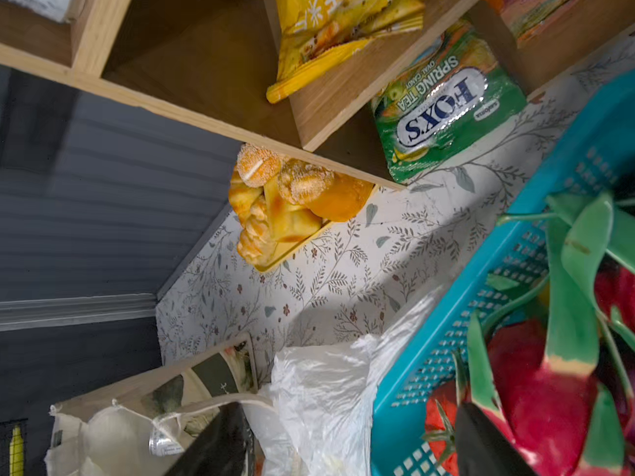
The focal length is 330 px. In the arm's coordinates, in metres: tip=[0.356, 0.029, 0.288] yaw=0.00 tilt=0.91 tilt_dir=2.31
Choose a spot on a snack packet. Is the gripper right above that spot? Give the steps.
Snack packet: pixel (345, 1)
Where the gripper would land: (513, 342)
Error right in the image ≈ -0.067 m
Error up in the image ≈ 0.219 m
Image right, in the arm's axes = (cos(yaw), sin(yaw)) = (cos(0.00), sin(0.00)) = (1.000, 0.000)
Image up, in the arm's axes = (-sin(yaw), cos(yaw)) = (0.000, 1.000)
Move = error right · image right + error up · image up = -0.067 · (1.000, 0.000) + 0.219 · (0.000, 1.000) = (-0.067, 0.219) m
Target = tip + move = (0.356, 0.029) + (-0.067, 0.219) = (0.289, 0.248) m
Length of the move = √((-0.067)² + 0.219²) = 0.229 m
Lined up (within 0.02 m)? 0.229 ≥ 0.02, so no
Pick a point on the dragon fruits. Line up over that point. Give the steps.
Dragon fruits: pixel (545, 404)
Where the gripper would land: (513, 342)
Error right in the image ≈ 0.021 m
Error up in the image ≈ -0.028 m
Image right, in the arm's axes = (cos(yaw), sin(yaw)) = (cos(0.00), sin(0.00)) = (1.000, 0.000)
Image up, in the arm's axes = (-sin(yaw), cos(yaw)) = (0.000, 1.000)
Move = error right · image right + error up · image up = 0.021 · (1.000, 0.000) + (-0.028) · (0.000, 1.000) = (0.021, -0.028) m
Target = tip + move = (0.356, 0.029) + (0.021, -0.028) = (0.377, 0.001) m
Length of the move = √(0.021² + (-0.028)²) = 0.035 m
Lined up before the move (within 0.02 m)? 0.035 ≥ 0.02, so no
